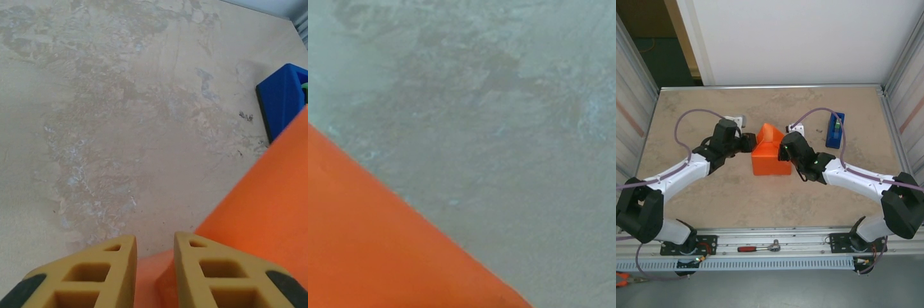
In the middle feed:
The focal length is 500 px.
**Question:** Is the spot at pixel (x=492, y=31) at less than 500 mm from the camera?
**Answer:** Yes.

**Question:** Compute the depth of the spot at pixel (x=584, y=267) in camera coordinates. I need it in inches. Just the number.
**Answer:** 9.9

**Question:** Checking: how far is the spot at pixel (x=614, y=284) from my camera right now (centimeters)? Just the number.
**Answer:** 24.4

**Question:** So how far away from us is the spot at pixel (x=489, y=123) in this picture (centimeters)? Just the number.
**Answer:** 30.5

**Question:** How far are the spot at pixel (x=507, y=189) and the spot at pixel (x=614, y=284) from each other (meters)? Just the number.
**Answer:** 0.073

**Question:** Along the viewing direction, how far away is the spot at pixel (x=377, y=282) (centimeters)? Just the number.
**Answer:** 8.5

